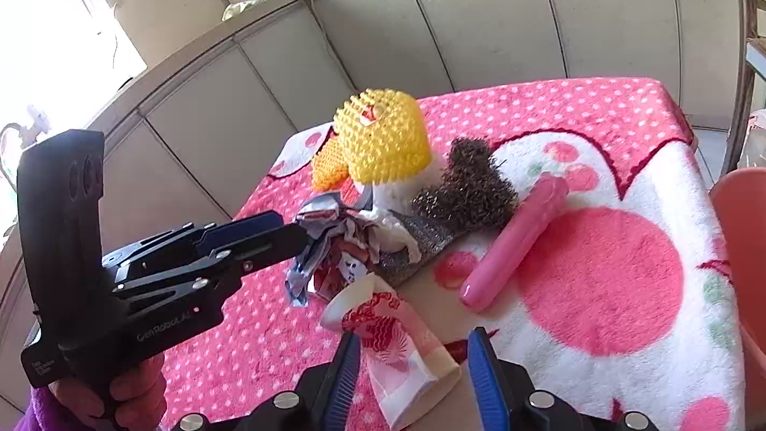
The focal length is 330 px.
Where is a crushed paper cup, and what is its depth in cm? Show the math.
Pixel: (402, 355)
Endpoints: (344, 289), (433, 408)
Size in pixels = √((433 − 344)² + (408 − 289)²) = 149 px
Physical size ≈ 7.9 cm
Depth = focal length × physical size / size in pixels = 330 × 7.9 / 149 = 17.5 cm
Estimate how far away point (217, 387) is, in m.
0.232
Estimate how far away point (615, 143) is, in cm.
23.3
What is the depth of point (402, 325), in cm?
17.3
